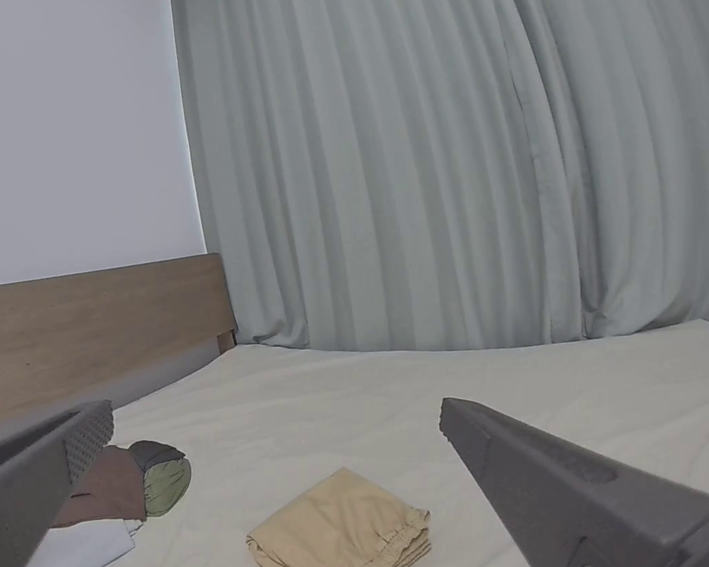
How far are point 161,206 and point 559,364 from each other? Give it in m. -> 1.66 m
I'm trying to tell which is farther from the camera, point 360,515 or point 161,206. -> point 161,206
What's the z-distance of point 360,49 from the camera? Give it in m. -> 1.20 m
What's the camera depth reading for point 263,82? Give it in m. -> 1.40 m
